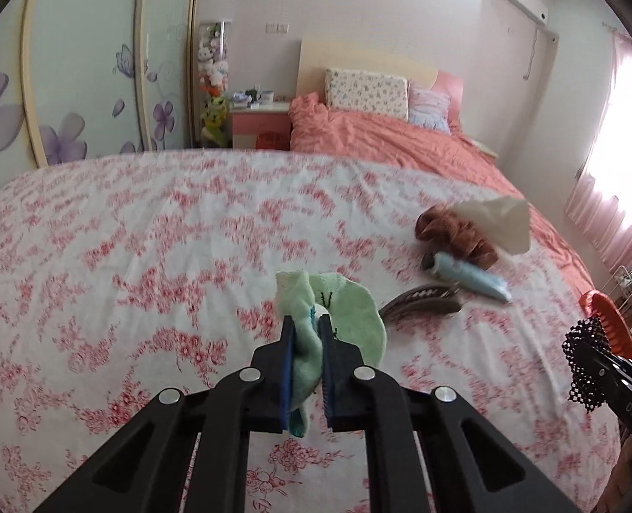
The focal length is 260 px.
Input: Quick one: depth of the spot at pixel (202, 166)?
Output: 33.6 cm
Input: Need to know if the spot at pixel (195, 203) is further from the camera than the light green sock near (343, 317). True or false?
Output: true
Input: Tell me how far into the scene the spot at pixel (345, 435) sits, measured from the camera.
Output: 12.9 cm
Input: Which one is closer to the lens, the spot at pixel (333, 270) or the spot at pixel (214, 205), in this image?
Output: the spot at pixel (333, 270)
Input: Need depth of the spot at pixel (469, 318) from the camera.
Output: 20.6 cm
